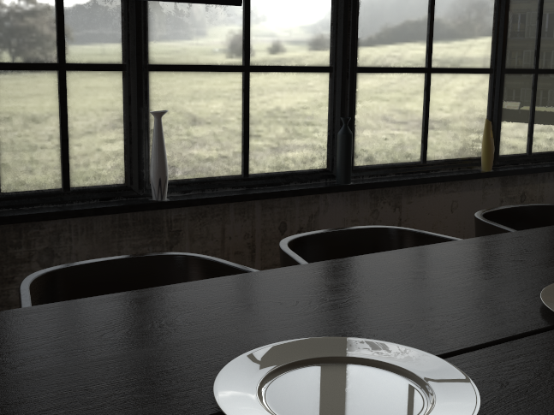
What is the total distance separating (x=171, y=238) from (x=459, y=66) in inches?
80.5

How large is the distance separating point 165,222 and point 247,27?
102cm

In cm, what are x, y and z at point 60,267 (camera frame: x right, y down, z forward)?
(-69, 19, 245)

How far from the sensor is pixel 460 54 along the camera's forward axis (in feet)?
14.5

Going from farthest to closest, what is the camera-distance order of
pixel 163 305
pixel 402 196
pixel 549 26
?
pixel 549 26 > pixel 402 196 > pixel 163 305

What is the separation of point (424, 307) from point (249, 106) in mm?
1947

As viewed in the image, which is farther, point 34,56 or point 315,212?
point 315,212

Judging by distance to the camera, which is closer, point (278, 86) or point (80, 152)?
point (80, 152)

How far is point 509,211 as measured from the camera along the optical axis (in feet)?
11.6

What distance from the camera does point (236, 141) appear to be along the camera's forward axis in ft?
12.4

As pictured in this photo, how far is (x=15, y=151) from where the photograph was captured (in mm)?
3234

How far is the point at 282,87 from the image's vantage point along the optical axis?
12.6 ft

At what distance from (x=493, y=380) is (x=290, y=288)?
0.75 metres

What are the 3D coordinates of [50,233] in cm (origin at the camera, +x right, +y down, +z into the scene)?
(-96, 11, 327)

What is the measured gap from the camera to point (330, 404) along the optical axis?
1.49 m

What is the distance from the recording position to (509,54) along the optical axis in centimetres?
463

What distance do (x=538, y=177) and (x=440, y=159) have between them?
78 cm

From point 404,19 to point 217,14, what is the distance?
3.78 feet

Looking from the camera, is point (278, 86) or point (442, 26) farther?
point (442, 26)

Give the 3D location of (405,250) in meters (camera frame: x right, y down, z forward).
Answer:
(0.45, 0.15, 2.67)

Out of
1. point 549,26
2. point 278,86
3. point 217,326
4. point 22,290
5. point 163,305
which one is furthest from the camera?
point 549,26

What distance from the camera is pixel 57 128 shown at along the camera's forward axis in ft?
10.8

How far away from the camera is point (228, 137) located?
147 inches
